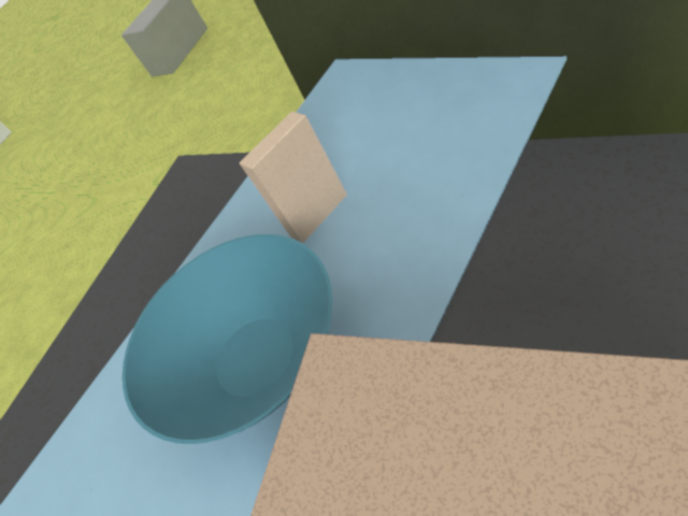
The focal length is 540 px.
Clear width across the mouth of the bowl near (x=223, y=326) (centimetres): 16.1
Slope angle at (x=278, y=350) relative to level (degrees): 0
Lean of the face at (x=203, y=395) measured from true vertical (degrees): 52
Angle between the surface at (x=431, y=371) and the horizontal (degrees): 0
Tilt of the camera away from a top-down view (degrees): 44
